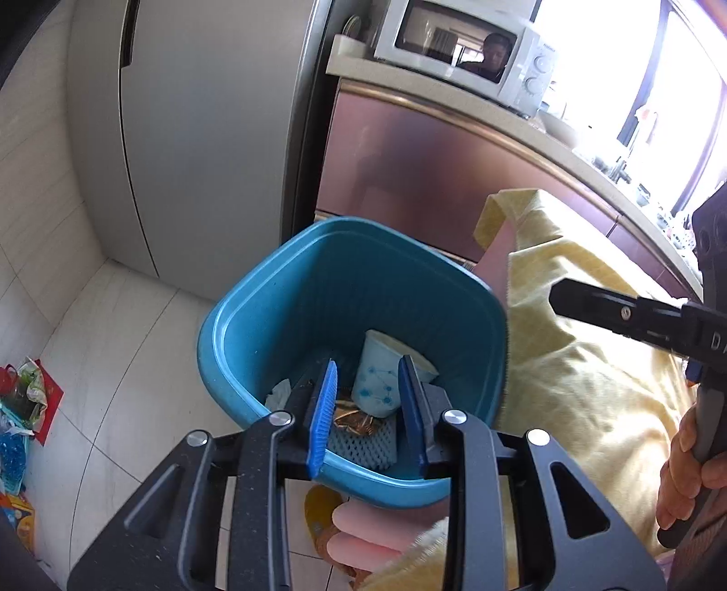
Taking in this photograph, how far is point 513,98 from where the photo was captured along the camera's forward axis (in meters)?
0.497

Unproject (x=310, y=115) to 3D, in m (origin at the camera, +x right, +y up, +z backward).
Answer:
(-0.111, 0.351, -0.465)

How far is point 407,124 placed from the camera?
1.513ft

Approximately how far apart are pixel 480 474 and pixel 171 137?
717mm

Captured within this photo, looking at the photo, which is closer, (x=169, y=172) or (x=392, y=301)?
(x=392, y=301)

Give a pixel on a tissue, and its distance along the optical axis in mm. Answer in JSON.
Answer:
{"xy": [277, 393], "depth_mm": 301}

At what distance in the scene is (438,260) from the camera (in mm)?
241

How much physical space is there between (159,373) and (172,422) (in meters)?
0.166

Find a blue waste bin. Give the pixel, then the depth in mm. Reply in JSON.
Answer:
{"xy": [218, 328], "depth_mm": 151}

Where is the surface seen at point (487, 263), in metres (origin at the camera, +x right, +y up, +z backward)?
(0.194, 0.048, -0.419)

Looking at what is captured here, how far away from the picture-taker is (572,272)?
0.636ft

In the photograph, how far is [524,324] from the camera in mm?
179

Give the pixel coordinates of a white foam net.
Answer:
(364, 443)

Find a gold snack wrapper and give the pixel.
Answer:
(357,421)

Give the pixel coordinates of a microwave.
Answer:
(463, 50)

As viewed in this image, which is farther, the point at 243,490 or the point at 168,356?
the point at 168,356

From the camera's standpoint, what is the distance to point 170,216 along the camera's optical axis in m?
0.608

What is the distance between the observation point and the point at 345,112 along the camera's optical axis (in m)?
0.466

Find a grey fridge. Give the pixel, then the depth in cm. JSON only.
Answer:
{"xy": [205, 137], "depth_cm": 43.8}

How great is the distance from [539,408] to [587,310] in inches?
2.44

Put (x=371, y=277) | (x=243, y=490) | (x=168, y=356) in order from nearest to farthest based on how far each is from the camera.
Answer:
(x=243, y=490) → (x=371, y=277) → (x=168, y=356)

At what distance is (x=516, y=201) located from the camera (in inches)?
14.39

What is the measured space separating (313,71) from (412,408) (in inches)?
21.38
